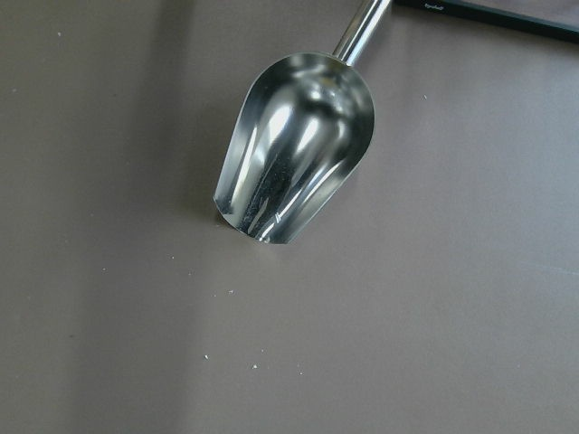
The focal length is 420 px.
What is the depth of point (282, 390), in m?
0.339
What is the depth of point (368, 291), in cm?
34.5
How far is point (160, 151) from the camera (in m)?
0.336
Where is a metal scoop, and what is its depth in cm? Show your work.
Pixel: (294, 158)
Endpoints: (246, 94), (371, 136)
Apparent span = sqrt((371 - 246)^2 + (136 - 94)^2) = 132 px
Actual span: about 9.6 cm
Depth = focal length * actual span / apparent span = 420 * 9.6 / 132 = 30.5 cm
